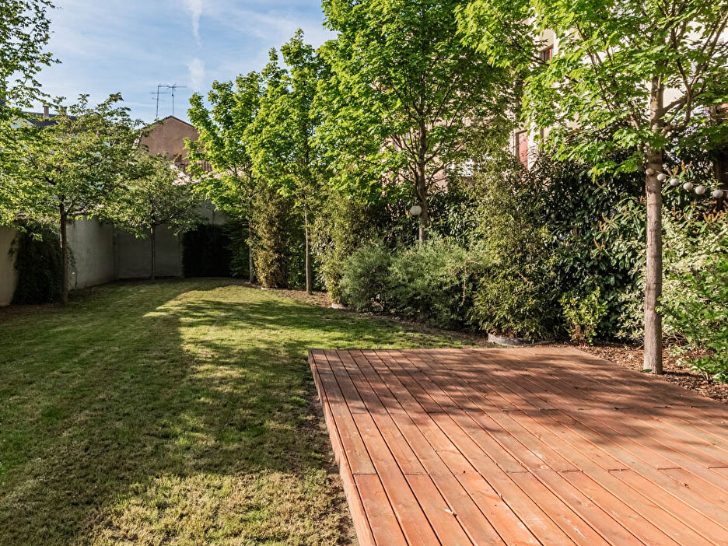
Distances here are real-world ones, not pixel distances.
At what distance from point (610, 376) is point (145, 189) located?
14.1 m

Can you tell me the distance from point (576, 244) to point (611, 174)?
41.1 inches

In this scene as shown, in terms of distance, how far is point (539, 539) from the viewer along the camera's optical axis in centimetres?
240

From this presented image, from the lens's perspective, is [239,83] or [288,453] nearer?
[288,453]

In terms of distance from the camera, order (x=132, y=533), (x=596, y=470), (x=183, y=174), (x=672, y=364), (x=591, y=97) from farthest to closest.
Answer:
(x=183, y=174), (x=672, y=364), (x=591, y=97), (x=596, y=470), (x=132, y=533)

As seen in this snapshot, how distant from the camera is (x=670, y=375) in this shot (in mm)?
5716

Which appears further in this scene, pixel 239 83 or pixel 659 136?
pixel 239 83

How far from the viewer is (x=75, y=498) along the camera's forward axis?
2882 mm

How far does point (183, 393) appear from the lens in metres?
4.85

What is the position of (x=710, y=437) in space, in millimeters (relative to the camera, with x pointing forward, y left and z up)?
(3788, -2262, -1090)

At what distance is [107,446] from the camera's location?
11.7 feet

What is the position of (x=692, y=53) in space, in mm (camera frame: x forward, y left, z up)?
(5133, -3111, 2202)

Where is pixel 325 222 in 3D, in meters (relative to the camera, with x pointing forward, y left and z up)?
(12.03, 1.17, 1.36)

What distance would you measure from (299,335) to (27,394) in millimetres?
4226

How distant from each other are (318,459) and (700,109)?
6691 mm

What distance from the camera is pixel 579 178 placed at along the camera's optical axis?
289 inches

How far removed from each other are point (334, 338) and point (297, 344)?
0.70m

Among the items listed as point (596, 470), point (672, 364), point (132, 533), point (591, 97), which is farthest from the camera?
point (672, 364)

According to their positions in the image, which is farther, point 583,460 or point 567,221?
point 567,221

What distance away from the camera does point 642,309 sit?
21.3ft

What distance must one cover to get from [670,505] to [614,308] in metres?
4.72

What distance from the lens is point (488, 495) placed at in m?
2.76

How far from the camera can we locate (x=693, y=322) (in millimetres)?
5363
